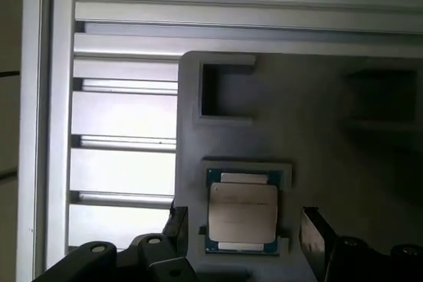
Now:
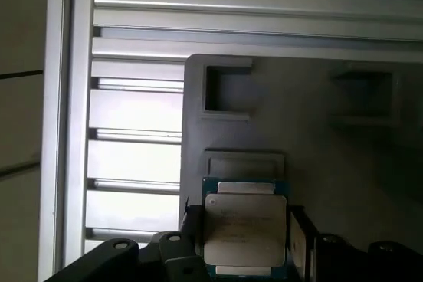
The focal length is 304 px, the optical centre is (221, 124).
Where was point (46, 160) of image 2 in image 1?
[23, 170]
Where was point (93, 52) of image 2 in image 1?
[76, 50]
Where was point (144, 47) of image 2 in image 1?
[133, 43]
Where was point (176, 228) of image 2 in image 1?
hidden
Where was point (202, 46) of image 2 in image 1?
[199, 42]
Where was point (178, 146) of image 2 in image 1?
[173, 155]
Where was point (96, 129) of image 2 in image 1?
[81, 135]
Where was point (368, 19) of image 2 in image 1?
[384, 11]
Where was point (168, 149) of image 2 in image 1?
[161, 157]
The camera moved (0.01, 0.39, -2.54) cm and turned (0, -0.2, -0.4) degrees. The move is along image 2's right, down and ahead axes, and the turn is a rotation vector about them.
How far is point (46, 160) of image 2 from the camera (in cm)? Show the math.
Match in image 1: (23, 170)
Lens distortion: small
With the camera's turn undone = (23, 170) rotated by (0, 0.2, 0.4) degrees = (24, 169)
Parallax in x = 24 - 46 = -22 px
Pixels from centre = 24 - 221 = -197 px
Depth = (focal length × move right - pixels from centre × move ahead) / parallax = (304 × 0.01 - (-197) × (-2.54)) / (-22) = (3.04 - 500.38) / (-22) = -497.34 / (-22) = 22.6 cm
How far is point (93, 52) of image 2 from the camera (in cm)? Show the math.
Match in image 1: (76, 50)
Lens distortion: small
With the camera's turn undone = (76, 50) rotated by (0, 0.2, 0.4) degrees = (78, 49)
Parallax in x = 78 - 93 = -15 px
Pixels from centre = 78 - 221 = -143 px
Depth = (focal length × move right - pixels from centre × move ahead) / parallax = (304 × 0.01 - (-143) × (-2.54)) / (-15) = (3.04 - 363.22) / (-15) = -360.18 / (-15) = 24.0 cm
